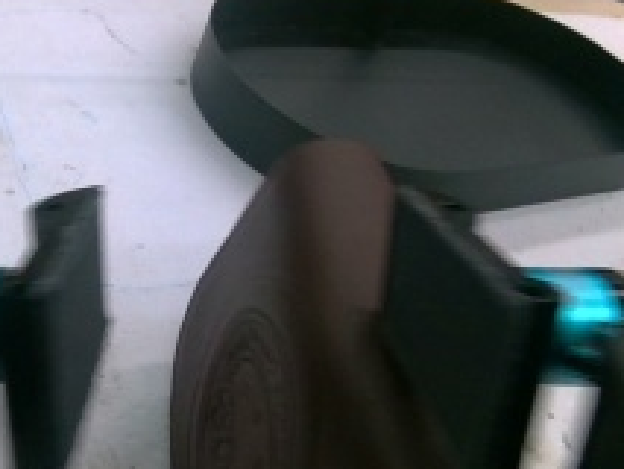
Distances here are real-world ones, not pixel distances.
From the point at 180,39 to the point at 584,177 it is 8.4 in.
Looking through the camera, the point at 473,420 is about 3.4 in away.
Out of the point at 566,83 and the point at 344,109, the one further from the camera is the point at 566,83.
